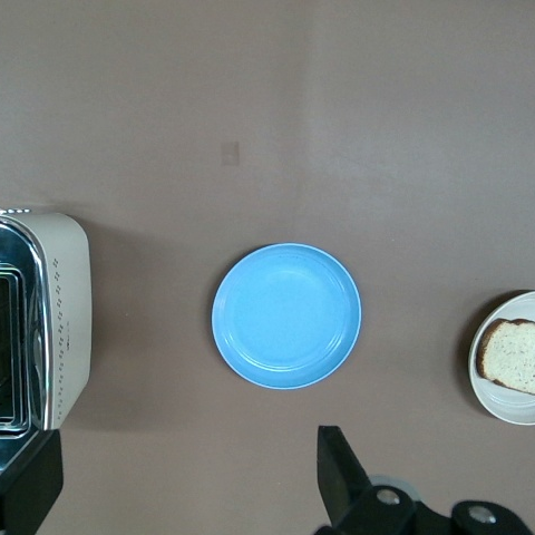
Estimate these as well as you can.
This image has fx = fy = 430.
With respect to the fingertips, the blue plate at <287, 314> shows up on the right side of the frame.
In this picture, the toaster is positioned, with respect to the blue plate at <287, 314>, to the left.
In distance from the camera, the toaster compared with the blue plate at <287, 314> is closer.
